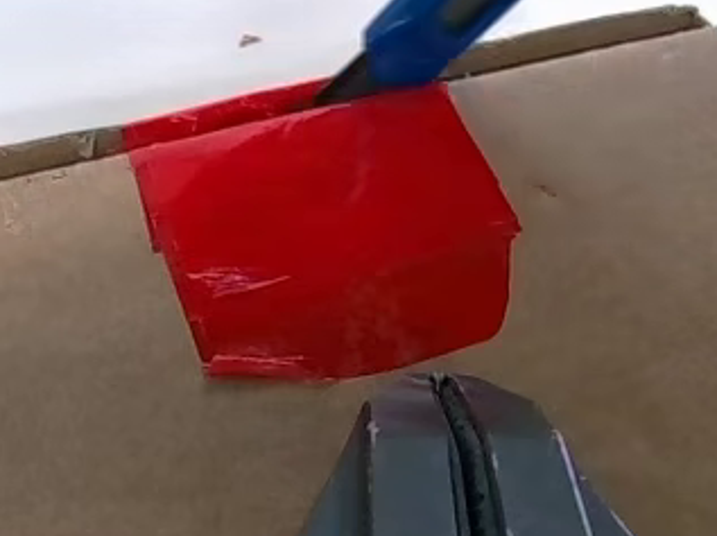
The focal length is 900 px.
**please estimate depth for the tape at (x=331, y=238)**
4.8 inches

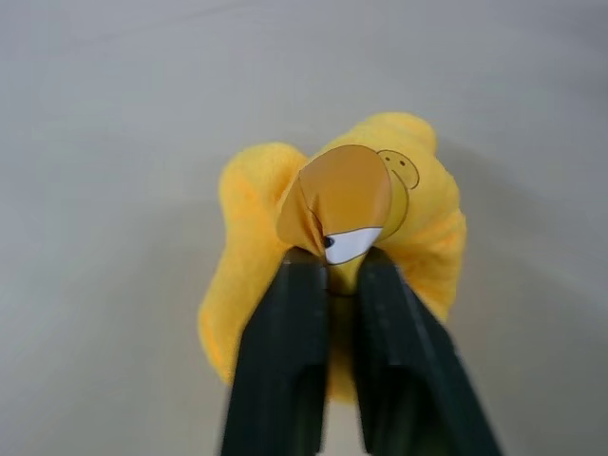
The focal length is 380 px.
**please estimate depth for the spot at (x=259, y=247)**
4.1 inches

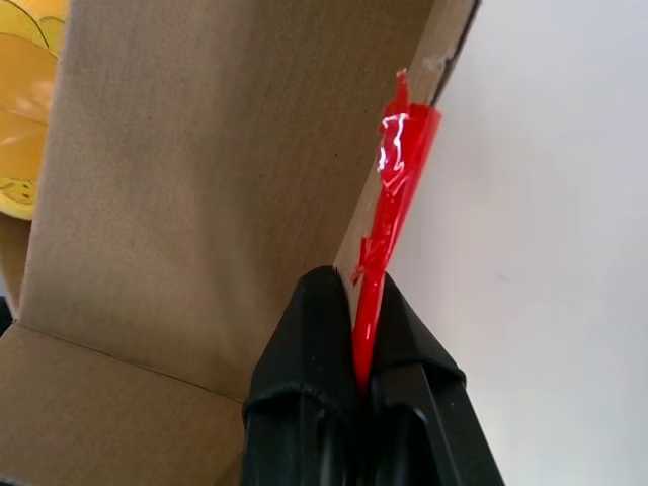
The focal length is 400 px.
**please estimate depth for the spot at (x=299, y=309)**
2.7 inches

